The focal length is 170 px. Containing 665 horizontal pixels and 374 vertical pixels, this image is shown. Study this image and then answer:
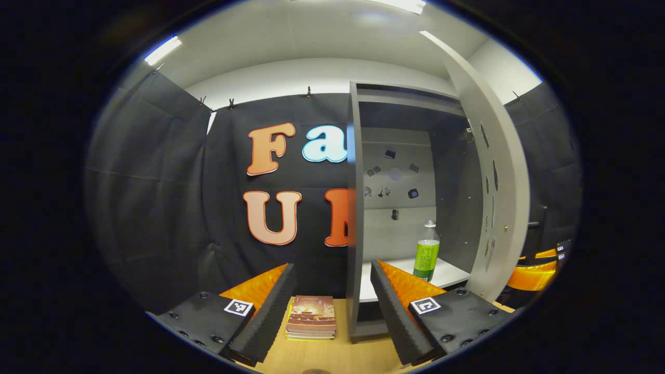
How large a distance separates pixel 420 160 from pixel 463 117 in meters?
0.295

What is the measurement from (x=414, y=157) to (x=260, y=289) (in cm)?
71.3

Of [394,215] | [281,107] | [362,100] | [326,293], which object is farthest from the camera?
[281,107]

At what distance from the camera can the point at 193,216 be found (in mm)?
647

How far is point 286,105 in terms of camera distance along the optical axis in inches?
34.62

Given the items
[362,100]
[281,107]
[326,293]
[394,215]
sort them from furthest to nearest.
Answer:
[281,107]
[326,293]
[394,215]
[362,100]

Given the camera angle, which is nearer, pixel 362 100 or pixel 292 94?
pixel 362 100

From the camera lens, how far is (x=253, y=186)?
794mm

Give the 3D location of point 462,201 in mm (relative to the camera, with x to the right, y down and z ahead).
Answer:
(451, 55, 444)

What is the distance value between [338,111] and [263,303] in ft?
3.217

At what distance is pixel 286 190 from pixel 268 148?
283mm

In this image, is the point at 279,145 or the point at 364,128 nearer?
the point at 364,128

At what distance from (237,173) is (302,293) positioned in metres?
0.852

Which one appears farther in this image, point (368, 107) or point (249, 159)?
point (249, 159)

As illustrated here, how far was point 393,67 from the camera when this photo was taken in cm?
102.3

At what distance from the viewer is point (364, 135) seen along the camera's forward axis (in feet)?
2.160

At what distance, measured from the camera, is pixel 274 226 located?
0.766m

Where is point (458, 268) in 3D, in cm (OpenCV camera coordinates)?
(45.2, 32.8, 39.2)

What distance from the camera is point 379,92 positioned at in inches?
15.43

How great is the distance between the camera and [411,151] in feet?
2.092

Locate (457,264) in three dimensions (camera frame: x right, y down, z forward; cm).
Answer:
(45.0, 31.5, 40.4)

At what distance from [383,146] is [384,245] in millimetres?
454

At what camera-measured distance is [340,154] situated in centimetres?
79.7
